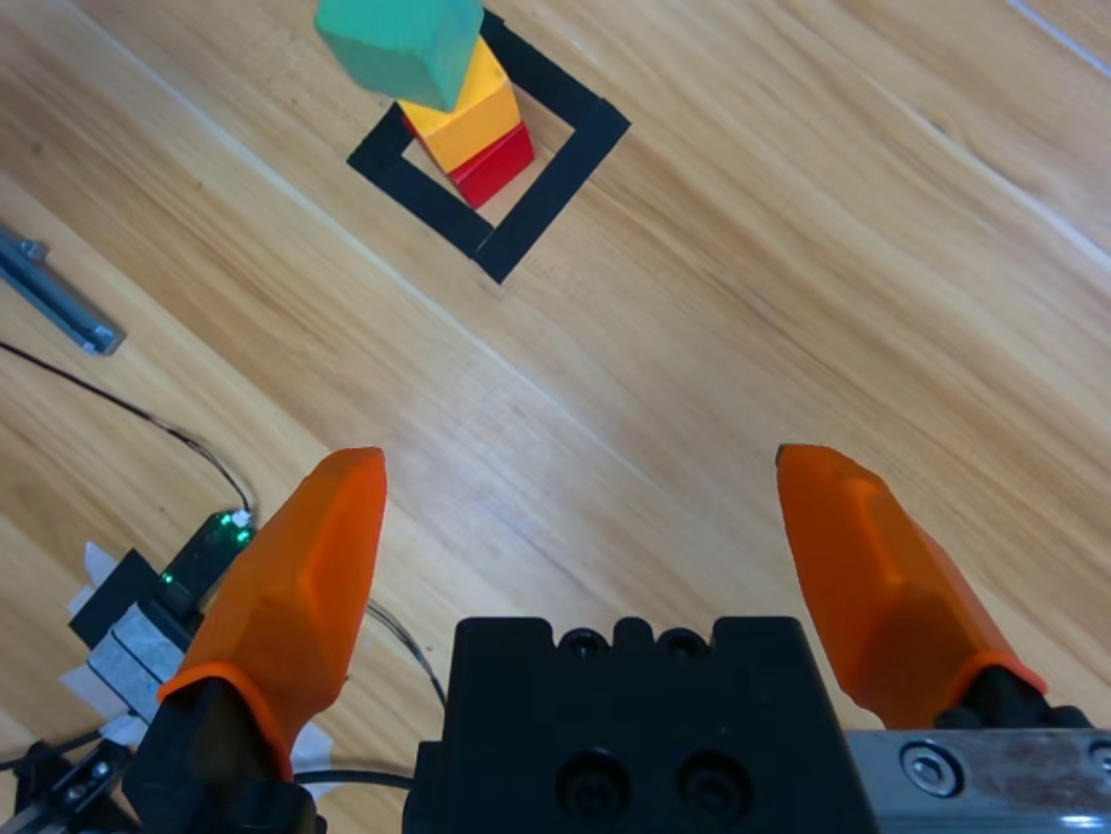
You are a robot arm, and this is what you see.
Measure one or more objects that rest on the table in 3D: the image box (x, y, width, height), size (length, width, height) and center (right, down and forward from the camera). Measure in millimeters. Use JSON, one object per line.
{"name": "black electronic device", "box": [69, 511, 186, 141], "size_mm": [116, 54, 18], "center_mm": [-201, 91, 343]}

